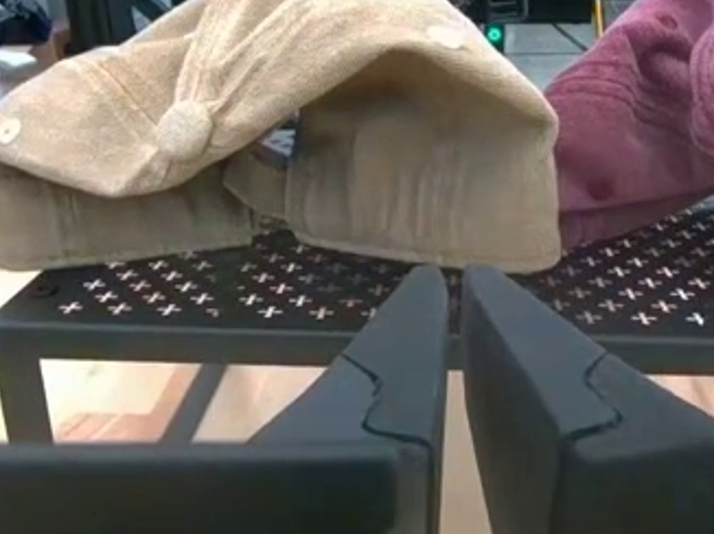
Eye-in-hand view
- How much approach distance remains between the fingertips and the tan hat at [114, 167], in mm? Answer in JSON.
- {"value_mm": 103}
- Is the tan hat located on the left relative to the gripper in this image? Answer in JSON.
- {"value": true}
